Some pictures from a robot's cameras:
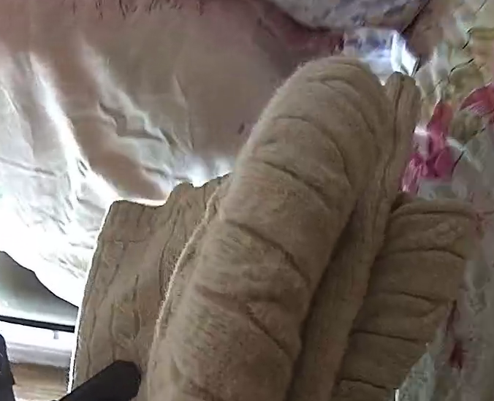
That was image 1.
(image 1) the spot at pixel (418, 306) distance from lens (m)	0.094
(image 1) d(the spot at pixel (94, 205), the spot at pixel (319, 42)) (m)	0.187
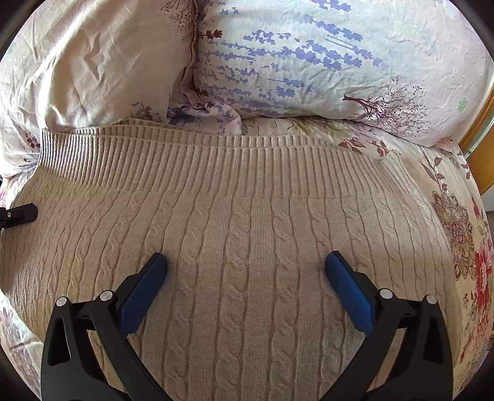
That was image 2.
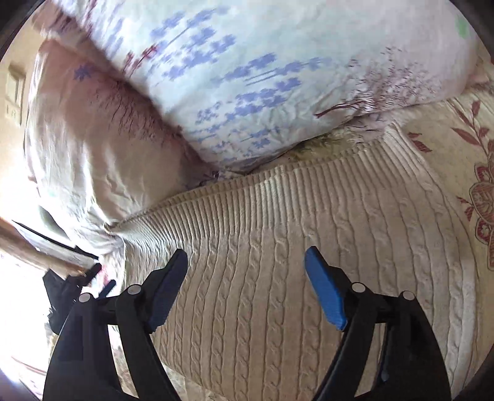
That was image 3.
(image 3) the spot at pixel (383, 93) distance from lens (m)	0.107
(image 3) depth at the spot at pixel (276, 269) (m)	0.149
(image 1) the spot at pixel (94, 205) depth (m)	0.303
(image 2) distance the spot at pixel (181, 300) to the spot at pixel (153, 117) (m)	0.153
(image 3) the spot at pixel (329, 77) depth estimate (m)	0.101
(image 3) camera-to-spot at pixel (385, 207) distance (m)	0.114
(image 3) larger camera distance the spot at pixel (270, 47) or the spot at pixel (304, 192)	spot at pixel (304, 192)
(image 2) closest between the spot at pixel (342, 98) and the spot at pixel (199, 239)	spot at pixel (199, 239)
